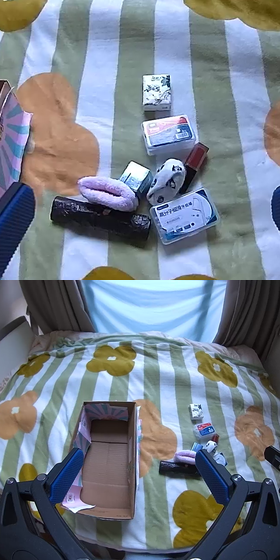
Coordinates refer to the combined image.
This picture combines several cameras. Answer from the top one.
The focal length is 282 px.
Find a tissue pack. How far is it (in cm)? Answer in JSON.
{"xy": [157, 92], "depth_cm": 48.1}
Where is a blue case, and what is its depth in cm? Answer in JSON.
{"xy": [184, 215], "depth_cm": 36.2}
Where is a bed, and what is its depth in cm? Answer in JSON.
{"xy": [243, 78], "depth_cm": 50.3}
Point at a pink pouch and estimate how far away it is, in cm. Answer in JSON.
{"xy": [108, 193], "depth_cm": 37.3}
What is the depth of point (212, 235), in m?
0.370
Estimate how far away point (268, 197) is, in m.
0.393
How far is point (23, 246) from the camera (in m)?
0.348
